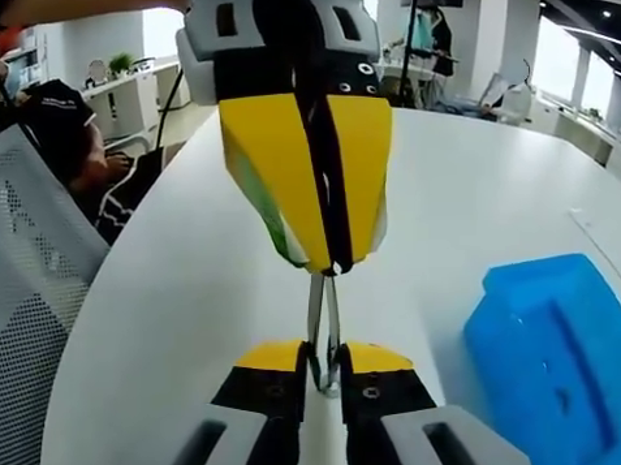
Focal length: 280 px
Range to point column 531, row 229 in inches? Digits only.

9.6

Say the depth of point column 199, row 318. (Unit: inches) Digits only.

6.7

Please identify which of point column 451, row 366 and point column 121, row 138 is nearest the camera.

point column 451, row 366

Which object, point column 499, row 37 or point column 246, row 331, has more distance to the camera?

point column 499, row 37

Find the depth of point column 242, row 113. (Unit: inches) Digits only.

2.5

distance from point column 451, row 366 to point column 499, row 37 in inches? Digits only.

169.4

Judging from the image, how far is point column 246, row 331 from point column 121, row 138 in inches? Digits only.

138.9

